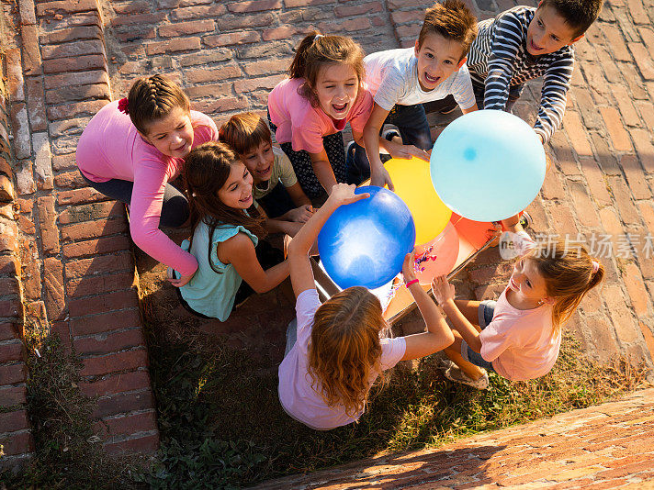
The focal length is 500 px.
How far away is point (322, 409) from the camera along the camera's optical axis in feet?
7.96

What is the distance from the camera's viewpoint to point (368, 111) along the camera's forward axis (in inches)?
115

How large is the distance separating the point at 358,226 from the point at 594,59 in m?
3.18

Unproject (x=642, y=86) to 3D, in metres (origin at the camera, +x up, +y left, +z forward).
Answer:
(1.33, -2.65, 4.19)

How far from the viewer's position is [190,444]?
2.81m

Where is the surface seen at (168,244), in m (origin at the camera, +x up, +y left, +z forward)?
(0.00, 0.79, 2.54)

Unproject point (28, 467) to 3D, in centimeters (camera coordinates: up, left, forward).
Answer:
(-114, 153, 261)

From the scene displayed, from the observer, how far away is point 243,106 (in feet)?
11.9

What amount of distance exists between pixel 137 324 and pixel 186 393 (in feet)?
1.62

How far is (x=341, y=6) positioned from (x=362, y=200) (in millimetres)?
2396

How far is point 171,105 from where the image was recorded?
2368 millimetres

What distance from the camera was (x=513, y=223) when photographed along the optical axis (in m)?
2.93

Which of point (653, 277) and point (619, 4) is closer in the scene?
point (653, 277)

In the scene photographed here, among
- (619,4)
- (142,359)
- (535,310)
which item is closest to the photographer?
(535,310)

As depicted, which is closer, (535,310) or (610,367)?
(535,310)

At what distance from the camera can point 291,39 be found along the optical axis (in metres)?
3.84

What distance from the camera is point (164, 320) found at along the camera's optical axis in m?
3.13

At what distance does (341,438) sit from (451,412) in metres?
0.71

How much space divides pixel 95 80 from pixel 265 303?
194 centimetres

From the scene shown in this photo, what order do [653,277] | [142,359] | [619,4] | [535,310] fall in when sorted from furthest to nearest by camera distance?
[619,4], [653,277], [142,359], [535,310]

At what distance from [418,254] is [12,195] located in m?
2.50

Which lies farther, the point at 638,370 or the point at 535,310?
the point at 638,370

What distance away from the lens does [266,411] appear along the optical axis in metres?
2.99
